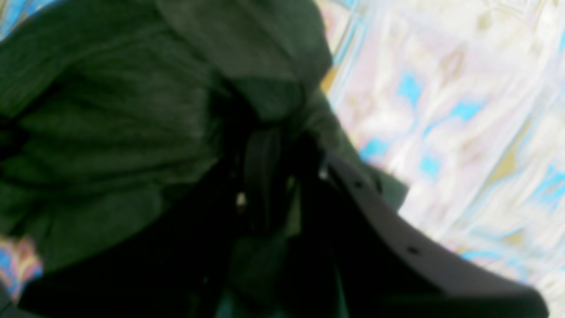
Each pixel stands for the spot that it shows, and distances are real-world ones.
- Between the spot at (334, 163) and the spot at (380, 91), what's the distance? Tell me briefly.
- That's roughly 1.9in.
- Would the spot at (352, 152) be more than 8in from the camera in this shot?
- Nope
- What is the distance between the camera and the spot at (426, 193)? Tell me briefly.
- It's 5.0in away.
- Tell me how far into the scene the spot at (506, 177) sits, measured from the camera. Tell me briefly.
- I'd say 4.9in.
- How far back from the lens is the spot at (380, 91)? Tell me briefly.
- I'd estimate 4.5in.
